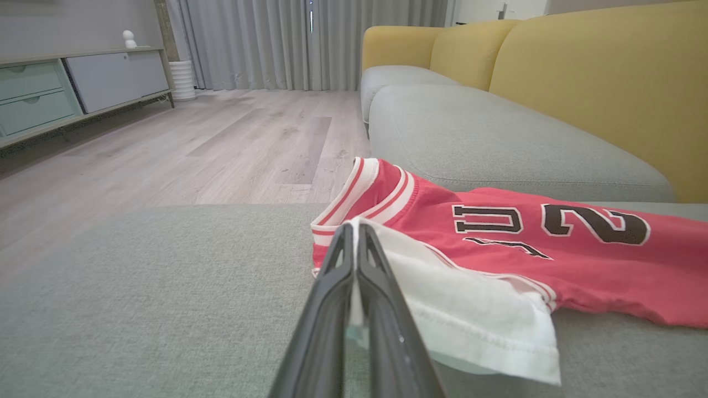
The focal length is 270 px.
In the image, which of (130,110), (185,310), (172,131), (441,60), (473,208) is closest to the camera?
(185,310)

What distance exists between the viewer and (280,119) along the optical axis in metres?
2.082

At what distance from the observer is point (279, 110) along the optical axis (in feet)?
7.564

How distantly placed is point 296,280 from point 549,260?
0.199m

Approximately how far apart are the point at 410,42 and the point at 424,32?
0.139 m

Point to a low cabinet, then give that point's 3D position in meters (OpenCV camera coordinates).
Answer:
(72, 82), at (-1.607, -0.737, 1.448)

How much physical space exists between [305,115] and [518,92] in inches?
60.88

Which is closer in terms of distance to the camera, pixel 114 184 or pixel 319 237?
pixel 319 237

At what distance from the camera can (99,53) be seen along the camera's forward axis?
5.201 ft

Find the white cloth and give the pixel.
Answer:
[470,310]

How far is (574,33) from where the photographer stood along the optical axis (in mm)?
843

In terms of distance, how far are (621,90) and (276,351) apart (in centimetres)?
98.7

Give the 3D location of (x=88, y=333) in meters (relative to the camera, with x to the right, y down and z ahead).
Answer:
(-0.182, 0.084, 0.176)

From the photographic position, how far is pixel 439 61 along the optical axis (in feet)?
6.909

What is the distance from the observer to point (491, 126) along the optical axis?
0.645 metres

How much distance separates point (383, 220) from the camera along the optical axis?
23.3 cm

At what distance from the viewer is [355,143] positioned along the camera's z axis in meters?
1.627

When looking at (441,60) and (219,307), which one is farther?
(441,60)

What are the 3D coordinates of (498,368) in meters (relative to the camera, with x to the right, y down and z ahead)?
(0.064, 0.070, 0.117)
